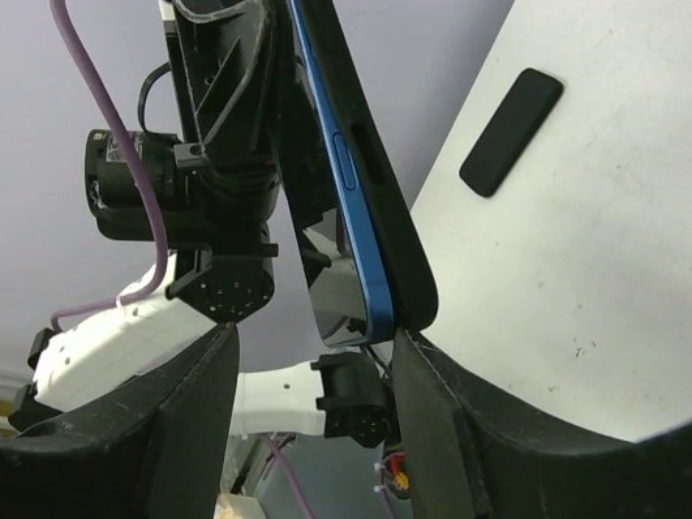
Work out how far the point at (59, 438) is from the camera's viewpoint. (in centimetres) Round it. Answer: about 6 centimetres
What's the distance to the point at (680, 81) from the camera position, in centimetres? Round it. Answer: about 45 centimetres
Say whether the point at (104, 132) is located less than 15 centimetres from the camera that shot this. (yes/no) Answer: no
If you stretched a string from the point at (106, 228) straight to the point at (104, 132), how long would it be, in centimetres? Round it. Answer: about 6 centimetres
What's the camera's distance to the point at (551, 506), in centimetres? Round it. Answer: about 5 centimetres
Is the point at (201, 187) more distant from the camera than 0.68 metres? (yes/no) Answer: no
